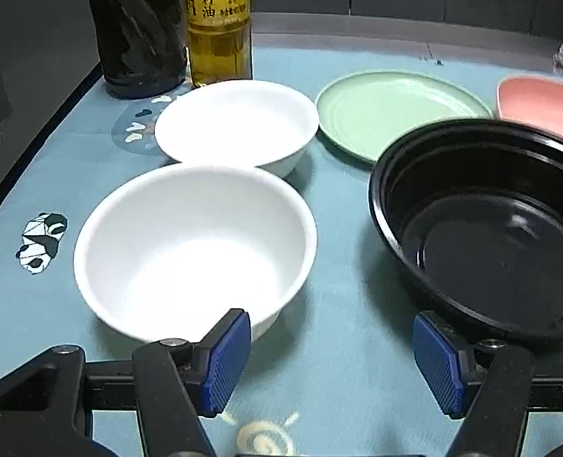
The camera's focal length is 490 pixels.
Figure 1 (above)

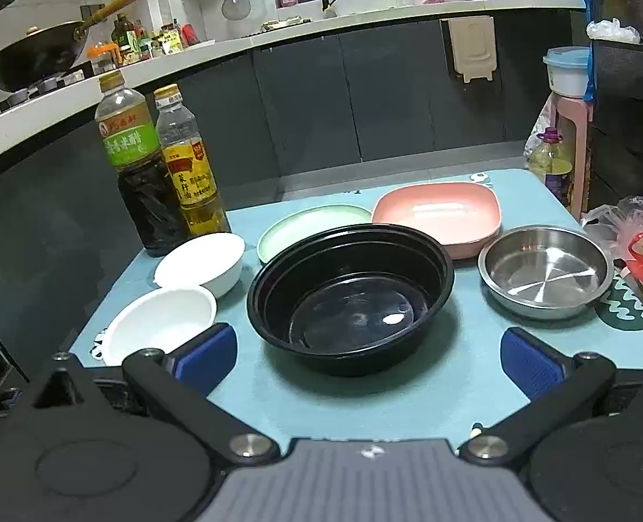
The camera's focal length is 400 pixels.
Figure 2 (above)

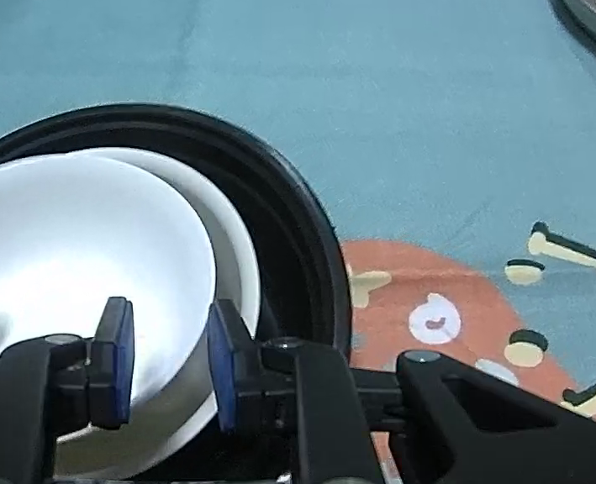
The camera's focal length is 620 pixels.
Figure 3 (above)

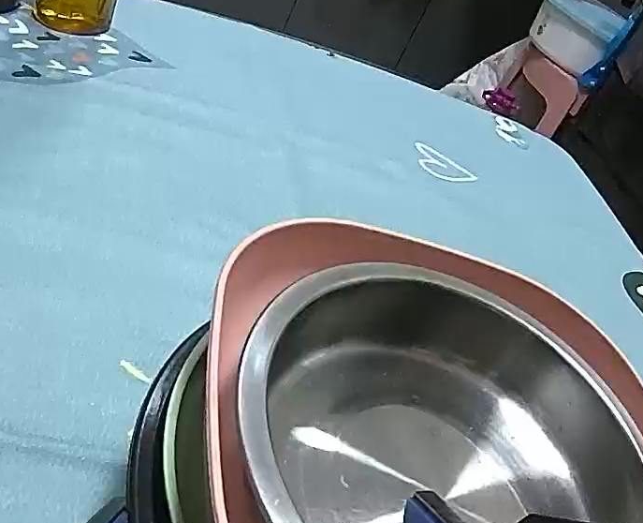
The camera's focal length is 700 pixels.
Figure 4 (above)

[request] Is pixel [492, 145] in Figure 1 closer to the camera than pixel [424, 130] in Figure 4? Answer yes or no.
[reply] yes
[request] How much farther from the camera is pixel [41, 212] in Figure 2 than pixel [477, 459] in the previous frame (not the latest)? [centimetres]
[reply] 43.2
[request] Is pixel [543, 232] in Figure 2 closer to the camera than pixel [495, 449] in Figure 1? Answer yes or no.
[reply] no
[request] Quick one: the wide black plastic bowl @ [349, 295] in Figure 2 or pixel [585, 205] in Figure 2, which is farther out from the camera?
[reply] pixel [585, 205] in Figure 2
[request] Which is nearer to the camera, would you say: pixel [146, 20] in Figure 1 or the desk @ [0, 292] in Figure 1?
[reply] desk @ [0, 292] in Figure 1
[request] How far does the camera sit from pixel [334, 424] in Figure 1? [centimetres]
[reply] 20.7
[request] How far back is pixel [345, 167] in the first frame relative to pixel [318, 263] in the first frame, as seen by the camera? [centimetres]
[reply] 5.9
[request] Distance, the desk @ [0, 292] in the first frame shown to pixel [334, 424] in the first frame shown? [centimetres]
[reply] 20.6
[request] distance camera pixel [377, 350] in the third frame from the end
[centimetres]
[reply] 25.9
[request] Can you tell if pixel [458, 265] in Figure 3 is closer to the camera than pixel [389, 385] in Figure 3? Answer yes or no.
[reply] no
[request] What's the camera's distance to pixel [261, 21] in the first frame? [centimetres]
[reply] 166.7
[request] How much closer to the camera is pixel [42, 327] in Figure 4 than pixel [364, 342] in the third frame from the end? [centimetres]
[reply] 9.5
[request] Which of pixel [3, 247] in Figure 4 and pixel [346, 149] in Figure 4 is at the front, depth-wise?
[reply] pixel [3, 247] in Figure 4
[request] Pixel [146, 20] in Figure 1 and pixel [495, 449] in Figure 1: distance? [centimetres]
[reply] 39.1
